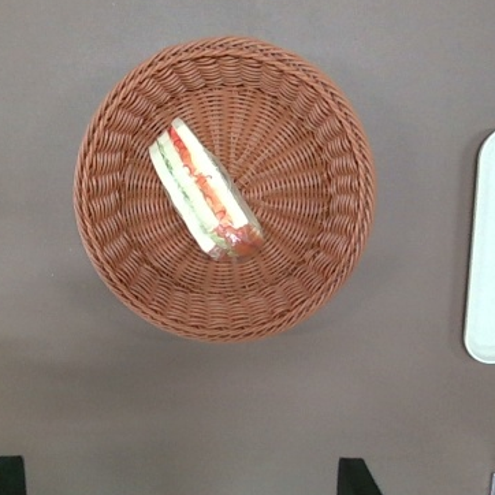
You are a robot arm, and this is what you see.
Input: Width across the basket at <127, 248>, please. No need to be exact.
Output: 291 millimetres
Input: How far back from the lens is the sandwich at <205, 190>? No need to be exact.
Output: 470 millimetres
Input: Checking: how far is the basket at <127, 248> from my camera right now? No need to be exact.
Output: 564 millimetres
